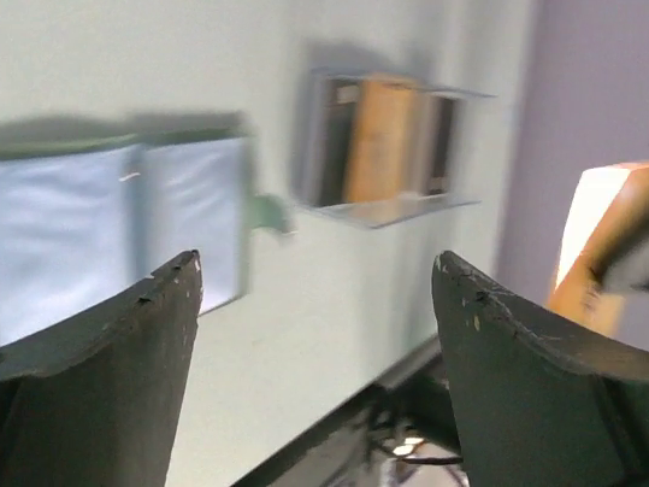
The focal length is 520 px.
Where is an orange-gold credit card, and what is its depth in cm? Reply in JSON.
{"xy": [381, 148], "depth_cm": 38.8}
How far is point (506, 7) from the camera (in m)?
0.62
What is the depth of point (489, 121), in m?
0.65
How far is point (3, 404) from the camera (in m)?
0.06
